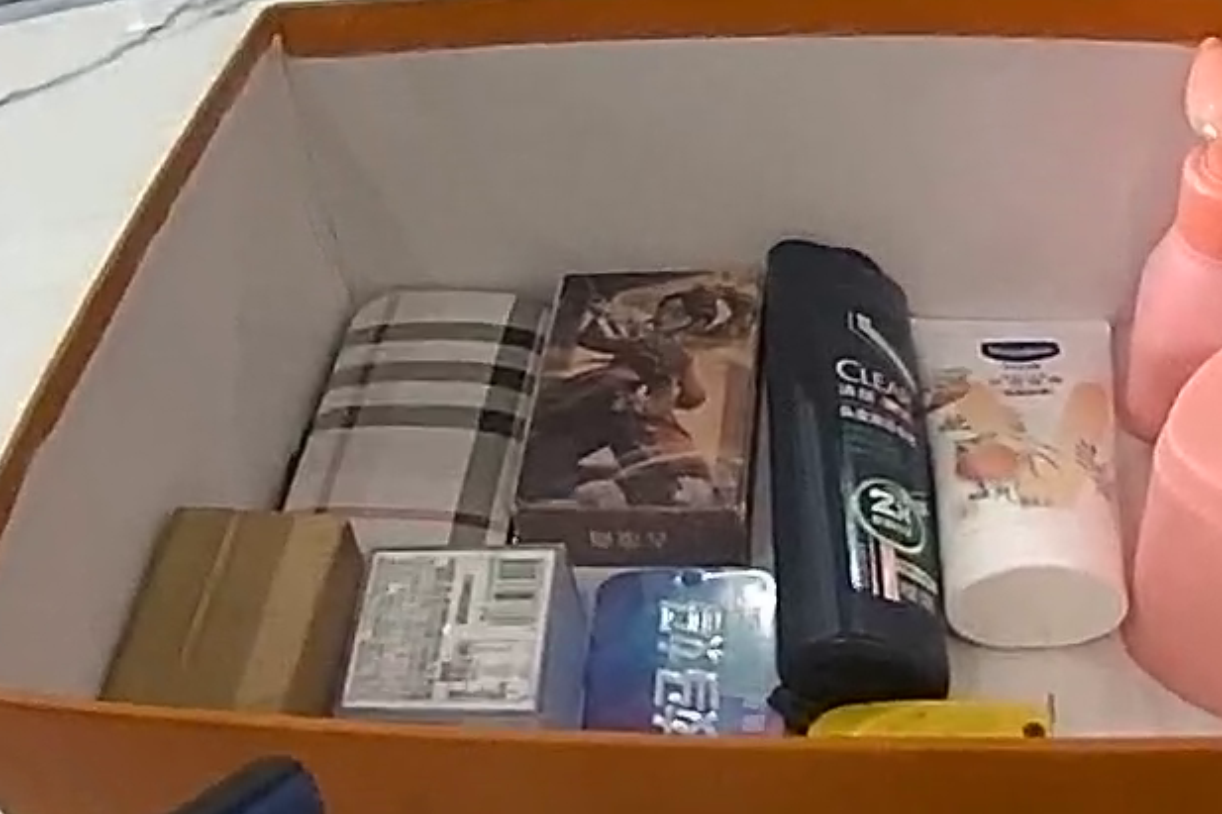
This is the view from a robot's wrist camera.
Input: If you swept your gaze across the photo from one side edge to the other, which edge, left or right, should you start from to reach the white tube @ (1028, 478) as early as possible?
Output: Right.
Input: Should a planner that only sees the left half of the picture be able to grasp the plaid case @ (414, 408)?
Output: Yes.
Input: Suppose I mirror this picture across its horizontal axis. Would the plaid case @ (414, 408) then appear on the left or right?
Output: Left.
